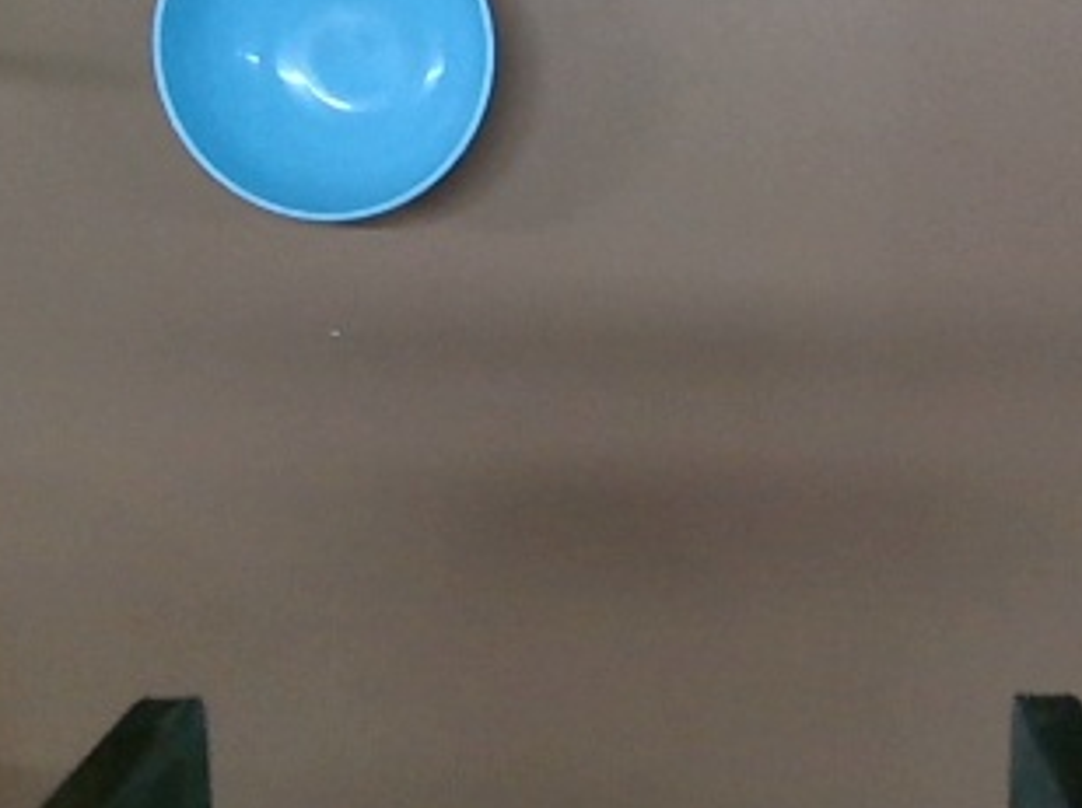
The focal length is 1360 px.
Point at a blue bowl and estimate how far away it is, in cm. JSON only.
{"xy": [320, 22], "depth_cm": 56.9}
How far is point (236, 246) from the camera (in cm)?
59.4
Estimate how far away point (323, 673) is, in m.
0.61
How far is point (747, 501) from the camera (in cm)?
60.1
